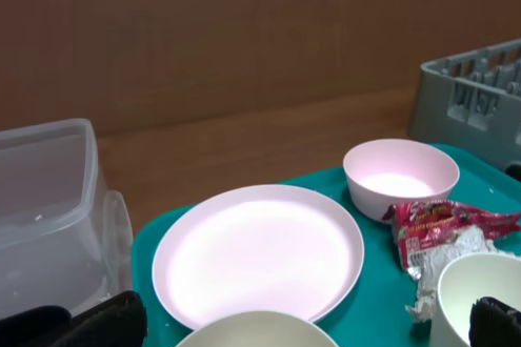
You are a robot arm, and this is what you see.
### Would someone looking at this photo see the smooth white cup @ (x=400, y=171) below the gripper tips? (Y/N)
N

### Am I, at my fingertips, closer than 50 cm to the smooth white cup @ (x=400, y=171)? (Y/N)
Y

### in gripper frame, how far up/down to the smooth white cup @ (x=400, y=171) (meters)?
Down by 0.090 m

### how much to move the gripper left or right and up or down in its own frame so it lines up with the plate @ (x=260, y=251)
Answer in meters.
Left by 0.046 m, down by 0.124 m

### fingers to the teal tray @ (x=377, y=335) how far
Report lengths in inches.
Around 7.4 in

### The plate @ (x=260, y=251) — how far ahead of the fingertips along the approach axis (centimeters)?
Around 19.6 cm

